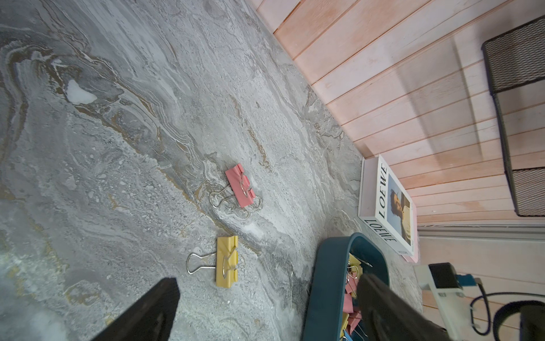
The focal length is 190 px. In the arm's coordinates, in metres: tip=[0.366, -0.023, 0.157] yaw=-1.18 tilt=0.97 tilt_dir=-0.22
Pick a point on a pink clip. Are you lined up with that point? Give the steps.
Pink clip: at (239, 181)
Spot straight below the gripper: (179, 256)
Gap right in the image ≈ 0.057 m
Gap up in the image ≈ 0.080 m
Image right, in the arm's axes = (cos(yaw), sin(yaw)) = (cos(-1.18), sin(-1.18)) = (0.381, -0.925)
Image up, in the arm's axes = (-sin(yaw), cos(yaw)) = (0.925, 0.381)
Move = gap right × image right + gap up × image up = 0.057 × (0.381, -0.925) + 0.080 × (0.925, 0.381) = (0.096, -0.022) m
Target = tip + move = (0.366, -0.023) + (0.096, -0.022) = (0.462, -0.045) m
Distance to move = √(0.096² + (-0.022)²) = 0.098 m
Lined up (within 0.02 m)? 0.098 ≥ 0.02, so no
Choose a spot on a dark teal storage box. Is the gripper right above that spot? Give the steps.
Dark teal storage box: at (324, 310)
Spot straight below the gripper: (179, 256)
Gap right in the image ≈ 0.192 m
Gap up in the image ≈ -0.078 m
Image right, in the arm's axes = (cos(yaw), sin(yaw)) = (cos(-1.18), sin(-1.18)) = (0.381, -0.925)
Image up, in the arm's axes = (-sin(yaw), cos(yaw)) = (0.925, 0.381)
Move = gap right × image right + gap up × image up = 0.192 × (0.381, -0.925) + (-0.078) × (0.925, 0.381) = (0.001, -0.207) m
Target = tip + move = (0.366, -0.023) + (0.001, -0.207) = (0.367, -0.230) m
Distance to move = √(0.001² + (-0.207)²) = 0.207 m
Lined up (within 0.02 m)? 0.207 ≥ 0.02, so no
